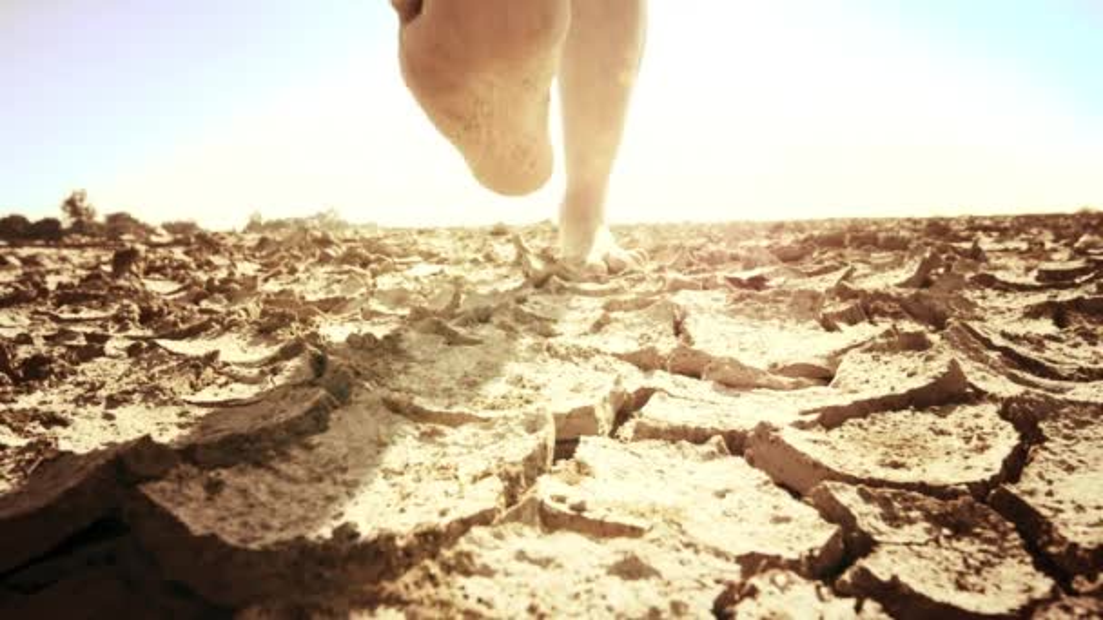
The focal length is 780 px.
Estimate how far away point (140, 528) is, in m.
0.205
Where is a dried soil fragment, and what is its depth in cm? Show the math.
Pixel: (338, 504)
Edges: (149, 548), (548, 450)
Apparent size = √((548 − 149)² + (548 − 450)²) = 411 px
Physical size ≈ 11.0 cm
Distance from the camera = focal length × physical size ÷ apparent size = 780 × 11.0 ÷ 411 = 20.9 cm
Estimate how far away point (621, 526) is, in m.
0.207
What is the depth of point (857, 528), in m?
0.207
